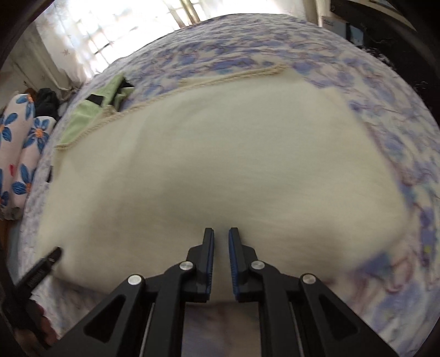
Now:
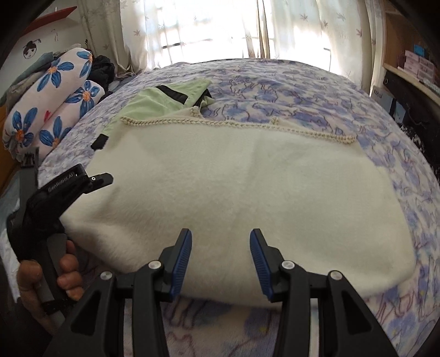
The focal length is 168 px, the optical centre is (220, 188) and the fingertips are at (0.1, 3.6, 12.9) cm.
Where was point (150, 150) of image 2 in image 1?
[80, 167]
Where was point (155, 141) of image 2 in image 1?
[80, 156]
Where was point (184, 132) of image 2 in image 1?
[98, 136]
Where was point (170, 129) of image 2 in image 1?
[89, 139]
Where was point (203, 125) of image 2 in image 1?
[111, 122]
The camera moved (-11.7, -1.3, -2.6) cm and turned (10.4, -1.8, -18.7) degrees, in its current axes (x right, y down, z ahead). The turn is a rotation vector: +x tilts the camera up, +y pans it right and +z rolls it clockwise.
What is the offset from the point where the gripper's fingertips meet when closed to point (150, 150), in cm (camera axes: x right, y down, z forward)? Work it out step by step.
In image 1: (80, 167)
Lens distortion: too large to triangulate
Estimated depth ≈ 27.4 cm
Right of the camera ≈ -12.5 cm
Down from the camera ≈ -6.7 cm
Offset = (right, down, depth) - fingertips = (-12.5, -6.7, 27.4) - (0.1, 3.6, 12.9) = (-12.6, -10.3, 14.5) cm
Between the fingers? no
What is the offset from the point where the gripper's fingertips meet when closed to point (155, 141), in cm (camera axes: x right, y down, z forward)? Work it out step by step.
In image 1: (80, 156)
Lens distortion: too large to triangulate
Estimated depth ≈ 29.0 cm
Right of the camera ≈ -12.2 cm
Down from the camera ≈ -8.9 cm
Offset = (right, down, depth) - fingertips = (-12.2, -8.9, 29.0) - (0.1, 3.6, 12.9) = (-12.3, -12.5, 16.1) cm
Between the fingers? no
